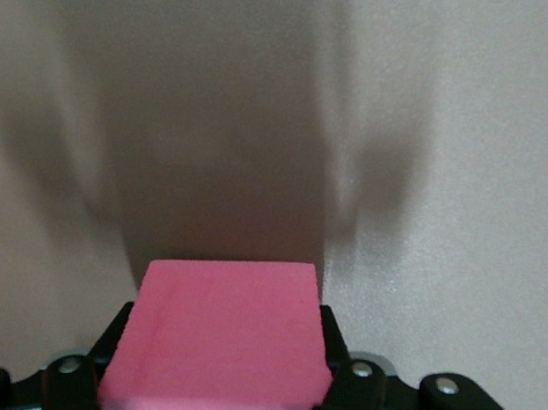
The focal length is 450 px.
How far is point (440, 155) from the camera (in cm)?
14.1
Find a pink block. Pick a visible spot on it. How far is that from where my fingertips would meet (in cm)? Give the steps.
Where the fingertips would meet: at (228, 340), depth ~ 16.4 cm
Pink block: at (218, 361), depth ~ 11.7 cm
Forward = object depth - fingertip depth = 11.7 - 16.4 = -4.7 cm
Right of the fingertips ~ 0.0 cm
Down from the fingertips ~ -1.2 cm
Straight-line distance = sqrt(forward**2 + right**2 + down**2) = sqrt((-4.7)**2 + 0.0**2 + (-1.2)**2) = 4.9 cm
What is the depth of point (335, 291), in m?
0.16
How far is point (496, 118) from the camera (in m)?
0.14
